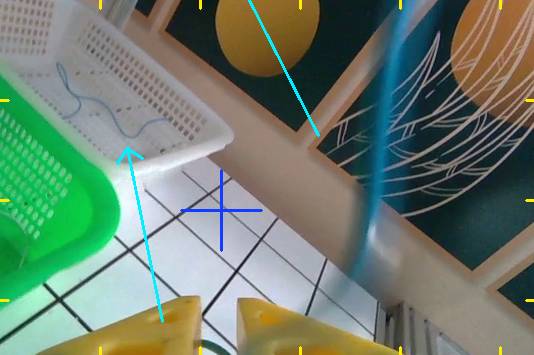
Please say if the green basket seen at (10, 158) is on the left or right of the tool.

Left.

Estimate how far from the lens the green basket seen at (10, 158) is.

13.7 in.

